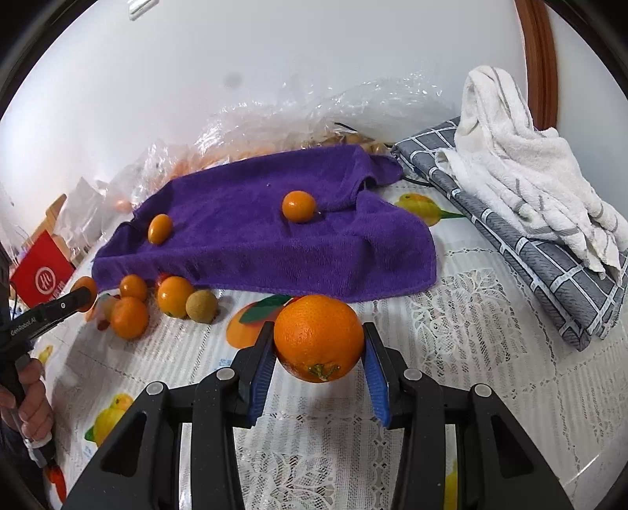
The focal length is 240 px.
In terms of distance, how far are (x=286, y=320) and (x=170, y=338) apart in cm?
12.8

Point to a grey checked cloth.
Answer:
(550, 271)

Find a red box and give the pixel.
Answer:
(43, 275)

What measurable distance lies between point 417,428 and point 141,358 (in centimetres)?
20.5

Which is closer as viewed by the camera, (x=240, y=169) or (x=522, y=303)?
(x=522, y=303)

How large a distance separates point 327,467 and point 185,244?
25.3cm

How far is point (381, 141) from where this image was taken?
13.58 inches

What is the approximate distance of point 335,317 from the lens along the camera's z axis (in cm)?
9.9

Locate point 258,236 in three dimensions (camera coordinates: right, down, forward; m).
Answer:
(-0.059, -0.029, 0.228)

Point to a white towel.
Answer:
(522, 177)

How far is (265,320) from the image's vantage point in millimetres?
164

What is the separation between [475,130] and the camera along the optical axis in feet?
0.768

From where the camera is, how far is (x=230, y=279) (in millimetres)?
183

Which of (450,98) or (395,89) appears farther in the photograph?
(450,98)

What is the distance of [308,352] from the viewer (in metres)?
0.092

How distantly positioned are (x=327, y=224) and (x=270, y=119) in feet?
0.845

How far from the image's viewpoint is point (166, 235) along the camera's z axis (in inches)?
10.19

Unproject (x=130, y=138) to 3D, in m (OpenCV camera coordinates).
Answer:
(-0.488, -0.332, 0.413)

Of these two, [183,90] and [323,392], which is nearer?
[323,392]

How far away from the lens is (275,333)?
0.103m
